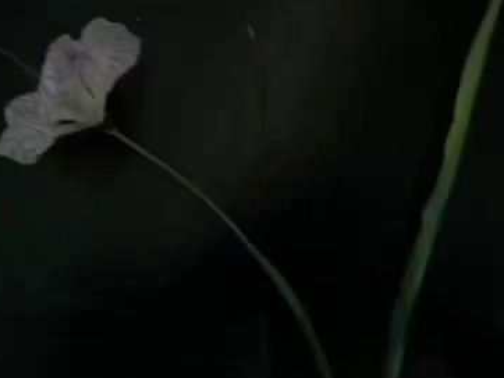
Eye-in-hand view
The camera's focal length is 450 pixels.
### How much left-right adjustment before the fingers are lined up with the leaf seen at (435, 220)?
1.7 cm to the right

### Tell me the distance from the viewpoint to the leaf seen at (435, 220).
10.8 cm

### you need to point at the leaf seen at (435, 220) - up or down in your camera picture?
up

